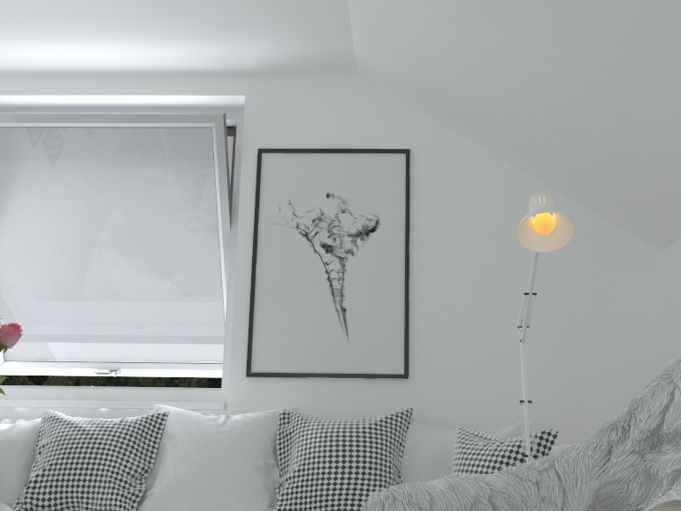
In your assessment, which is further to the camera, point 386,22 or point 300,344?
point 300,344

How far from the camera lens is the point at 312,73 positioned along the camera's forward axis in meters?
3.79

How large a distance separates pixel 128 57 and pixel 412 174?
4.68 ft

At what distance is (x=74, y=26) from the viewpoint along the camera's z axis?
11.3 feet

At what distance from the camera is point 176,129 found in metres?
3.73

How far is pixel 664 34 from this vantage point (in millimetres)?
2164

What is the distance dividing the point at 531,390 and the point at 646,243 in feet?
2.81

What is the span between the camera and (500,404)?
3395 millimetres

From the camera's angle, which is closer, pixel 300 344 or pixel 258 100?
pixel 300 344

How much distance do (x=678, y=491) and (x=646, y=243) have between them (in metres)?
2.46

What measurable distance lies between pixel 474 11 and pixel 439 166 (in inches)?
42.9

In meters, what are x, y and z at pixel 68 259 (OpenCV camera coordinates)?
(-1.35, 0.02, 3.97)

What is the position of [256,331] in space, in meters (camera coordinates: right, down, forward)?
(-0.37, 0.34, 3.55)

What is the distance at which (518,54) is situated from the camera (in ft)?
8.95

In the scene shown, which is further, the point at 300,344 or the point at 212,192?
the point at 212,192

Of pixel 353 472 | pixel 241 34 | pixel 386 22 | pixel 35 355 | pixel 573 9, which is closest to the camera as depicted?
pixel 573 9

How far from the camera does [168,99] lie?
12.8 ft

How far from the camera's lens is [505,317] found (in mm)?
3479

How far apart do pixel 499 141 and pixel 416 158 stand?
41 centimetres

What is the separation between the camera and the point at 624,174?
3050 millimetres

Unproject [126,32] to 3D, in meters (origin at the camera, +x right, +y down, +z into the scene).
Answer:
(-0.93, -0.97, 3.48)

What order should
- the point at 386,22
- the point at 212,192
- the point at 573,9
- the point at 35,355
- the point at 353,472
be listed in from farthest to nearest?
the point at 35,355 → the point at 212,192 → the point at 386,22 → the point at 353,472 → the point at 573,9

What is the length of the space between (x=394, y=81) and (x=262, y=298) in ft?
3.82
